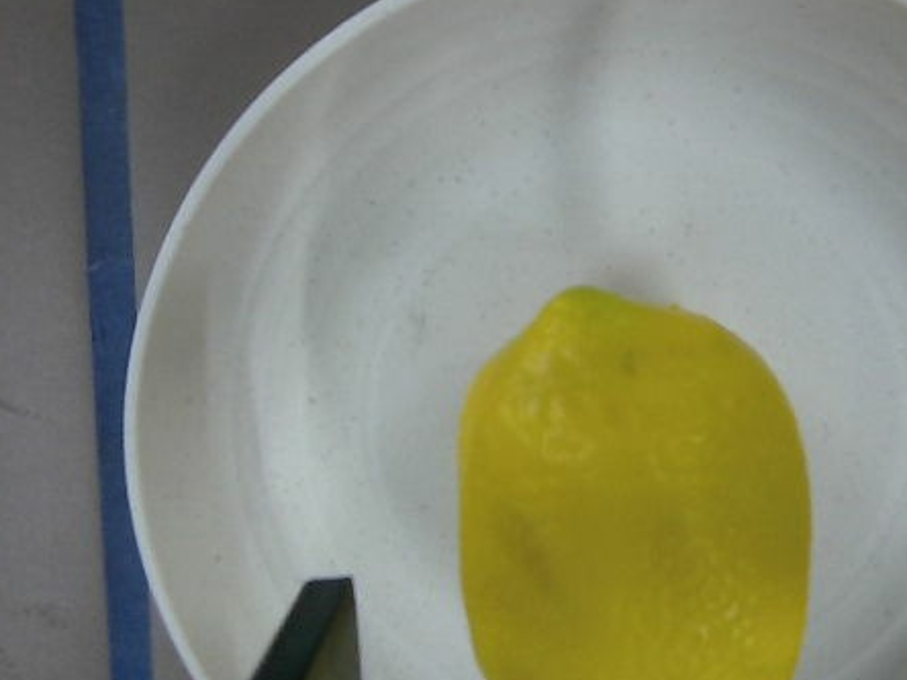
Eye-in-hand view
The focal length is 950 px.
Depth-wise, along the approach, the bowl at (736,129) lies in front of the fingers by 0.039 meters.
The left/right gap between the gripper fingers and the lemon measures 0.002 meters to the left.
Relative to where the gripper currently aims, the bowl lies 0.021 meters to the right and 0.079 meters up.
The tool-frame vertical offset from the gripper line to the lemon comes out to 0.023 meters up.
